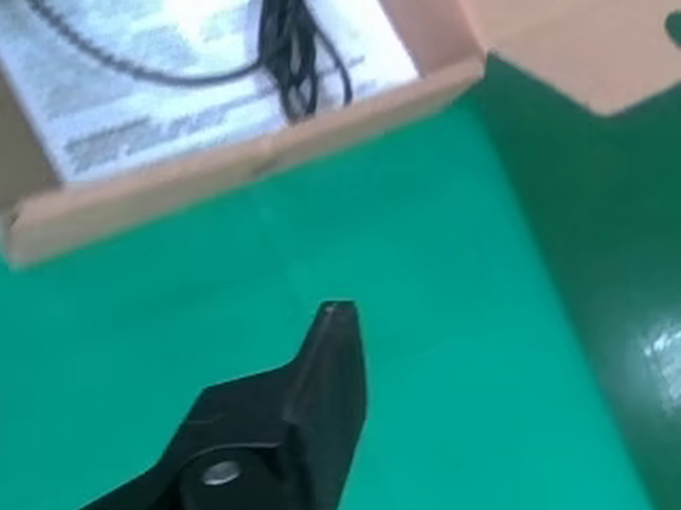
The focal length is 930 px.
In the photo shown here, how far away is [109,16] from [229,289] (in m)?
0.11

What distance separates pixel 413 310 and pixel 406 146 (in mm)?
69

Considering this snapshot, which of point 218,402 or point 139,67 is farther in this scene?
point 139,67

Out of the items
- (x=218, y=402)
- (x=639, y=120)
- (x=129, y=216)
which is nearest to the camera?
(x=218, y=402)

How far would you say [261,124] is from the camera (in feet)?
1.20

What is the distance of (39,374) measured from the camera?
0.33 m

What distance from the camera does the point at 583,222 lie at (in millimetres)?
407

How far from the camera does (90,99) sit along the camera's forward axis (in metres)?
0.35

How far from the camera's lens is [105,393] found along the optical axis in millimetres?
333

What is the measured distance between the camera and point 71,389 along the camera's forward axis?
330 mm

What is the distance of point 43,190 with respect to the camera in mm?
338

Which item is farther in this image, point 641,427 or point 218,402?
point 641,427

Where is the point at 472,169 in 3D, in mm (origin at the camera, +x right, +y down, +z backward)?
(57, -36, -396)

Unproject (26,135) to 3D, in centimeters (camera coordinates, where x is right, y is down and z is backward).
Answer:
(-10.1, -3.9, -34.1)

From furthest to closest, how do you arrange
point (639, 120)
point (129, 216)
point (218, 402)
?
1. point (639, 120)
2. point (129, 216)
3. point (218, 402)

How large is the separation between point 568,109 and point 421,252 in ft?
0.34

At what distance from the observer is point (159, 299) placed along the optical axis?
346mm

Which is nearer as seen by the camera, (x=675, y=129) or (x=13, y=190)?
(x=13, y=190)

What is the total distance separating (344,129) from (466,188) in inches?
3.01

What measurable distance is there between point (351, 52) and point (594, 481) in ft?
0.67

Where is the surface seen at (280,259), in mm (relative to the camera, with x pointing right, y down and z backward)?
(-20, 2, -362)

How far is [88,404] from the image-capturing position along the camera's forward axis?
331mm

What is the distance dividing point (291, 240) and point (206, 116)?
54 mm
